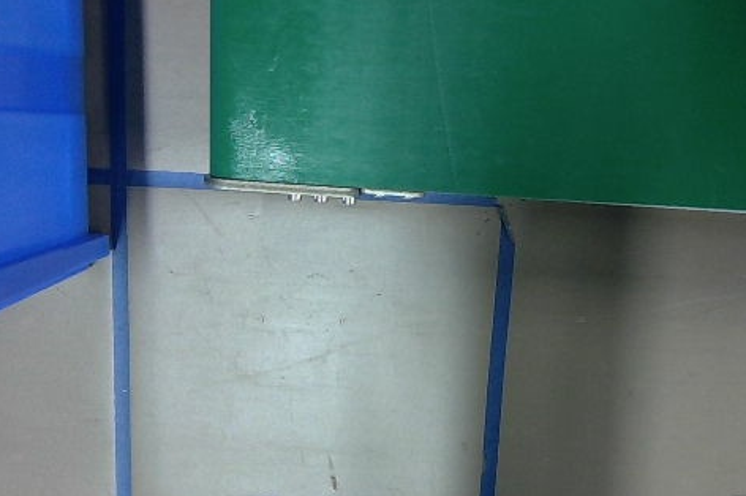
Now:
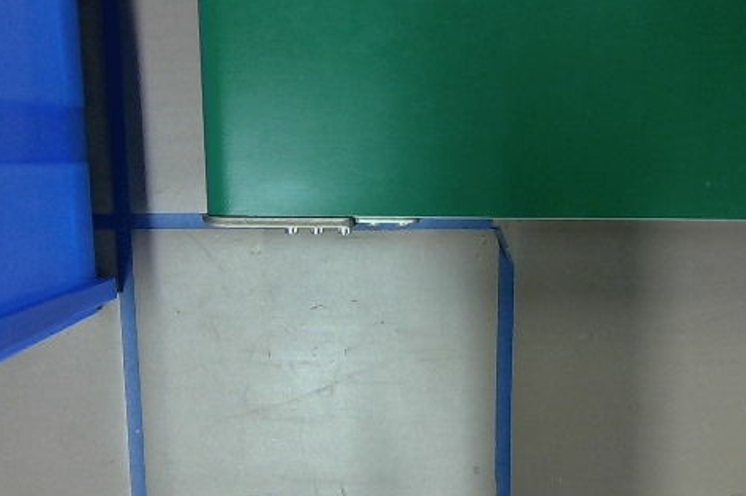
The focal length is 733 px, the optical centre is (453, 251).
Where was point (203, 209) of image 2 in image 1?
[204, 169]
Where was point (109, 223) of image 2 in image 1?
[105, 178]
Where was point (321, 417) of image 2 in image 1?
[312, 386]
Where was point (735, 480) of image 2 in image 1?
[720, 469]
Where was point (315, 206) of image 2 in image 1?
[320, 175]
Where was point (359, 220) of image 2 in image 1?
[365, 191]
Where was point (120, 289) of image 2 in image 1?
[113, 247]
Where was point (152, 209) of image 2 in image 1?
[150, 166]
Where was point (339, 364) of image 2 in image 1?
[332, 333]
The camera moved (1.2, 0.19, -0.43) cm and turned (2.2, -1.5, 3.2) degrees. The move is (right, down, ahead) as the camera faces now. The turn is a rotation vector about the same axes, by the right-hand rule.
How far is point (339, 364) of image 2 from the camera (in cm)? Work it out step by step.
In image 1: (332, 333)
Lens distortion: small
Corrected for the turn = (332, 333) rotated by (-2.2, 1.5, -3.2) degrees = (357, 367)
Disparity in x = 357 - 339 = 18 px
Pixels from centre = 357 - 453 = -96 px
Depth = (focal length × move right - pixels from centre × move ahead) / disparity = (733 × 1.2 - (-96) × (-0.43)) / 18 = (879.6 - 41.28) / 18 = 838.32 / 18 = 46.6 cm
